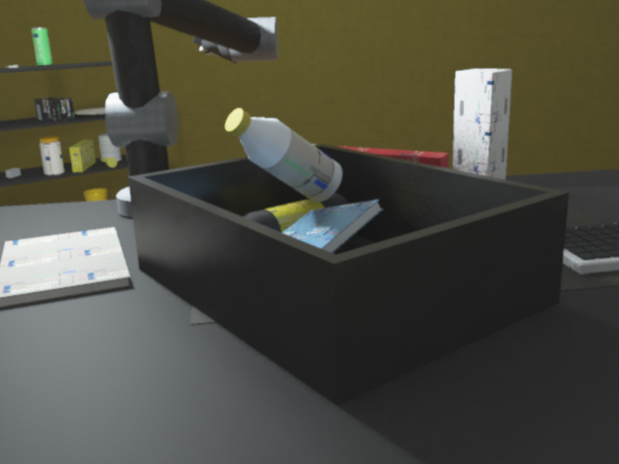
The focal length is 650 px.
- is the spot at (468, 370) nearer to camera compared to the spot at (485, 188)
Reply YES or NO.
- YES.
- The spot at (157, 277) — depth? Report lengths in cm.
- 77.5 centimetres.
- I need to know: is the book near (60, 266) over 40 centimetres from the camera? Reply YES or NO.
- YES.
